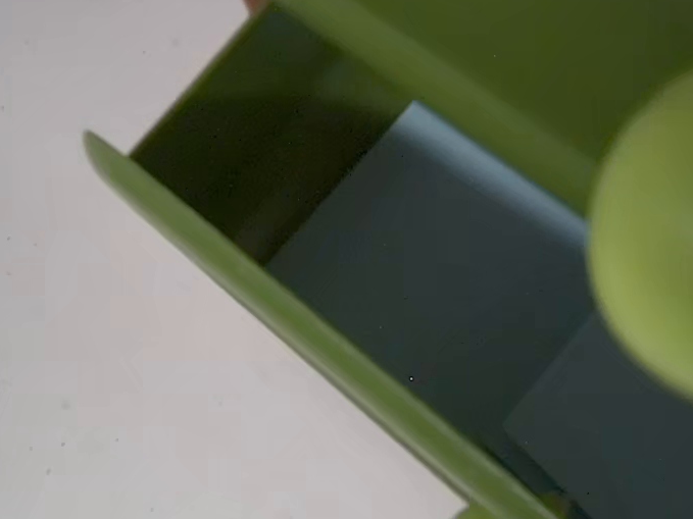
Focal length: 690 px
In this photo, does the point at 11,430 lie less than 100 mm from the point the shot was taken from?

no

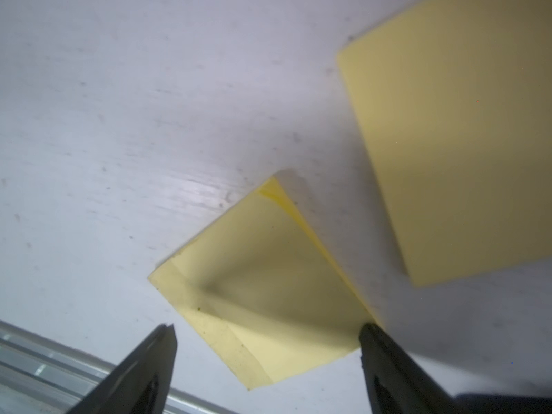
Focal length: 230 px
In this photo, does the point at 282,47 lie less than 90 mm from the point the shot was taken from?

yes

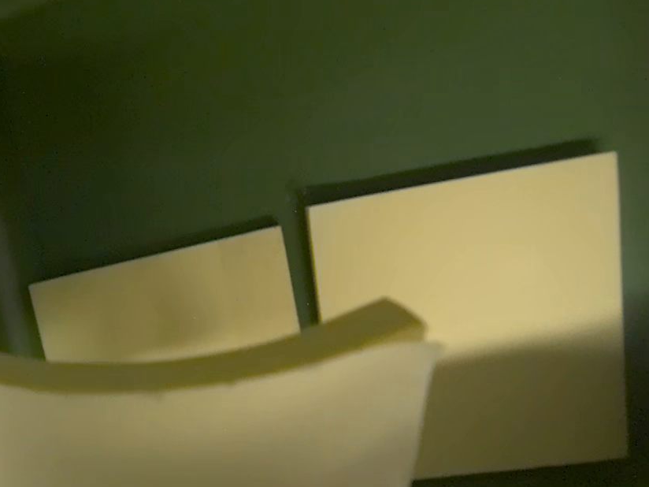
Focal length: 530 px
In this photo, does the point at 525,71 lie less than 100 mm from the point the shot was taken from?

no

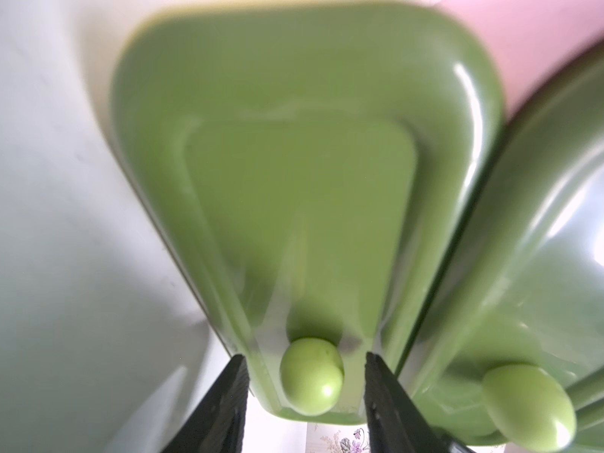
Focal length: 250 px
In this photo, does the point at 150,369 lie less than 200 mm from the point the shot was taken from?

yes

